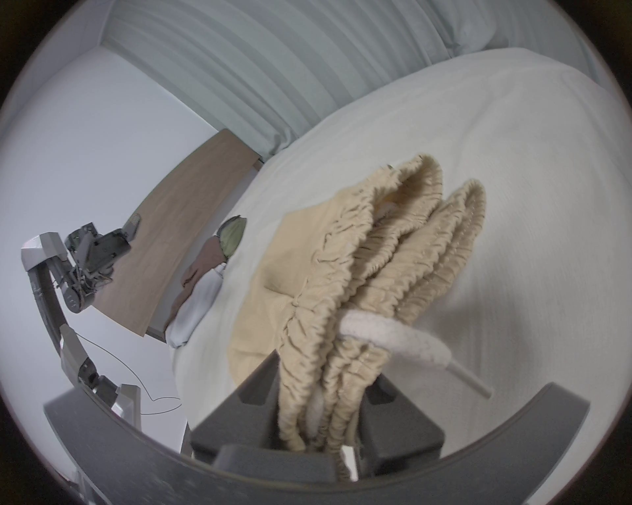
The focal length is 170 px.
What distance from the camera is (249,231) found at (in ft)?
1.61

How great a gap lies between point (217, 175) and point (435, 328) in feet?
4.43

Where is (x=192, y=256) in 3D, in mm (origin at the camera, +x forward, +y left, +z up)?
(872, 723, -19)

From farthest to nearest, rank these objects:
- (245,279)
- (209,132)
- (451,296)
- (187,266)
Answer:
(209,132) > (187,266) > (245,279) > (451,296)

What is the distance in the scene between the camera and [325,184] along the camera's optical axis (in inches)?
12.46

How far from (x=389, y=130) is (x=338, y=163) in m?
0.13

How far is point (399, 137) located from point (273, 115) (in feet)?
3.89

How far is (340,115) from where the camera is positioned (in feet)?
2.32

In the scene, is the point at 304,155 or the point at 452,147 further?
the point at 304,155

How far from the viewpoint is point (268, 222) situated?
0.41m

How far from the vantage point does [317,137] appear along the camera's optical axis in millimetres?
669

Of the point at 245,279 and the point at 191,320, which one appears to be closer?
the point at 245,279

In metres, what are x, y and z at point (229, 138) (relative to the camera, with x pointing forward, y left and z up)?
(1.116, 0.684, 0.912)

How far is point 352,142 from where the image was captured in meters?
0.36

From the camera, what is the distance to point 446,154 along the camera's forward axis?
150 millimetres

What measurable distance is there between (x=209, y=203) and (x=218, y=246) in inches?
26.36

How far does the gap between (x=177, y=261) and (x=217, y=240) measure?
0.51 meters

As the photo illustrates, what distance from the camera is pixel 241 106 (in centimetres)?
92.9

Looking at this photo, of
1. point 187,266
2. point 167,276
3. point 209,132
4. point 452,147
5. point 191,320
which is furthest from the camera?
point 209,132

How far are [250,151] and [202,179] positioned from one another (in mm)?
498

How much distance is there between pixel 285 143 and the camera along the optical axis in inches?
46.03

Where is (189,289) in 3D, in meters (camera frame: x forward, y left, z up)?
(0.462, 0.399, -0.117)

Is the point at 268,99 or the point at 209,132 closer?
the point at 268,99
